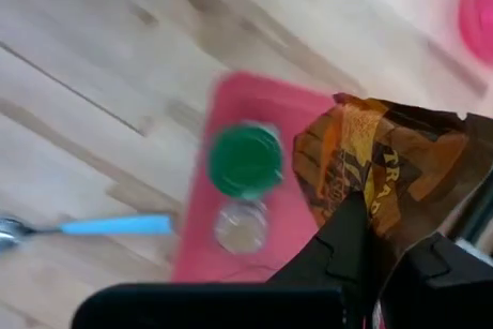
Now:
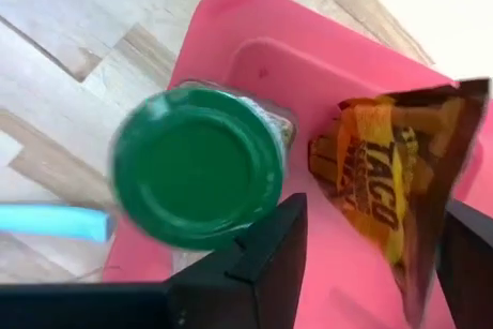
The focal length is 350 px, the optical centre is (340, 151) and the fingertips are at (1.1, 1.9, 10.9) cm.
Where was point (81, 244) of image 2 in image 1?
[153, 238]
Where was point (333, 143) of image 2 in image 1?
[319, 142]
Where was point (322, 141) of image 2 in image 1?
[310, 139]
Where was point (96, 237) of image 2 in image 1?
[164, 231]
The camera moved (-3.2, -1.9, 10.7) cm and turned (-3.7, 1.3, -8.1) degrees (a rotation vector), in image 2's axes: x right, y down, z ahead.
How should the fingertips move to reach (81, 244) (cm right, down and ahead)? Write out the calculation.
In image 1: (153, 238)
Lens distortion: small
Corrected for the turn = (153, 238) rotated by (3.7, -1.3, 8.1) degrees = (136, 188)
Shift in y = 188 - 244 = -56 px
Pixels from centre = 188 - 151 = 37 px
Depth = (focal length * move down - pixels from centre * move ahead) / shift = (350 * (-1.9) - 37 * 10.7) / (-56) = (-665 - 395.9) / (-56) = -1060.9 / (-56) = 18.9 cm
Right of the camera ~ -14.2 cm
Down from the camera ~ 5.1 cm
Offset = (right, down, depth) - fingertips = (-14.2, 5.1, 18.9) - (1.1, 1.9, 10.9) = (-15.3, 3.2, 8.0) cm
Would the fingertips close on that exact spot? no
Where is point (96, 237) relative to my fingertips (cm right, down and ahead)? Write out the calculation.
In image 1: (164, 231)
Lens distortion: small
Corrected for the turn = (164, 231) rotated by (3.7, -1.3, 8.1) degrees = (148, 182)
Shift in y = 182 - 237 = -55 px
Pixels from centre = 182 - 151 = 31 px
Depth = (focal length * move down - pixels from centre * move ahead) / shift = (350 * (-1.9) - 31 * 10.7) / (-55) = (-665 - 331.7) / (-55) = -996.7 / (-55) = 18.1 cm
Right of the camera ~ -12.8 cm
Down from the camera ~ 4.5 cm
Offset = (right, down, depth) - fingertips = (-12.8, 4.5, 18.1) - (1.1, 1.9, 10.9) = (-13.9, 2.6, 7.2) cm
Would the fingertips close on that exact spot? no
